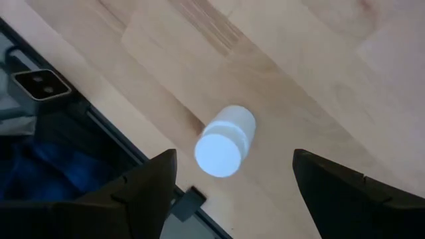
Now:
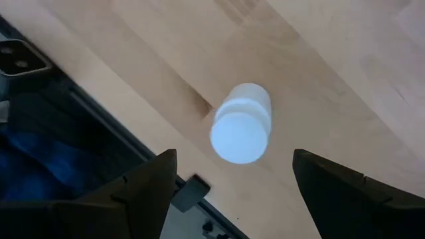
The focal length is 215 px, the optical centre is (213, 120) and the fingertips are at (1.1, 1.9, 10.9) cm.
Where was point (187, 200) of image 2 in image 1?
[186, 209]
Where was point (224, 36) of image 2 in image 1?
[213, 65]
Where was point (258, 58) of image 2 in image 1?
[243, 84]
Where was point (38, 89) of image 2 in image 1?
[60, 110]
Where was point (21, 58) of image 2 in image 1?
[48, 84]
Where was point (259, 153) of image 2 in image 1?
[235, 168]
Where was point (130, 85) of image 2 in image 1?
[135, 106]
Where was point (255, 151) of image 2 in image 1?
[231, 166]
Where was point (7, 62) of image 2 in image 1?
[37, 89]
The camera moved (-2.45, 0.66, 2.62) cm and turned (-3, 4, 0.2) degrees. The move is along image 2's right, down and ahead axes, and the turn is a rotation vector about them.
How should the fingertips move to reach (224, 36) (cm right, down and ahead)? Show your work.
Same point in image 1: (213, 65)
Lens distortion: small
Without the rotation = (213, 65) rotated by (3, -4, -0.2) degrees = (198, 53)
Shift in x = 198 - 224 = -26 px
Pixels from centre = 198 - 213 = -15 px
Depth = (focal length × move right - pixels from centre × move ahead) / shift = (215 × (-2.45) - (-15) × 2.62) / (-26) = (-526.75 - (-39.3)) / (-26) = -487.45 / (-26) = 18.7 cm
Right of the camera = (x - centre x) × depth / focal length = (224 - 213) × 18.7 / 215 = 1.0 cm
Down from the camera = (y - centre y) × depth / focal length = (36 - 120) × 18.7 / 215 = -7.3 cm
From the fingertips = (right, down, depth) - fingertips = (1.0, -7.3, 18.7) - (1.1, 1.9, 10.9) = (-0.1, -9.2, 7.8) cm
Would closing now pinch that exact spot? no
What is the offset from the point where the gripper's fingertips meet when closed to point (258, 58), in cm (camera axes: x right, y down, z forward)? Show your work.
Same point in image 1: (243, 84)
Lens distortion: small
Without the rotation = (243, 84) rotated by (3, -4, -0.2) degrees = (228, 73)
Shift in x = 228 - 258 = -30 px
Pixels from centre = 228 - 213 = 15 px
Depth = (focal length × move right - pixels from centre × move ahead) / shift = (215 × (-2.45) - 15 × 2.62) / (-30) = (-526.75 - 39.3) / (-30) = -566.05 / (-30) = 18.9 cm
Right of the camera = (x - centre x) × depth / focal length = (258 - 213) × 18.9 / 215 = 4.0 cm
Down from the camera = (y - centre y) × depth / focal length = (58 - 120) × 18.9 / 215 = -5.5 cm
From the fingertips = (right, down, depth) - fingertips = (4.0, -5.5, 18.9) - (1.1, 1.9, 10.9) = (2.9, -7.4, 8.0) cm
Would closing now pinch that exact spot? no
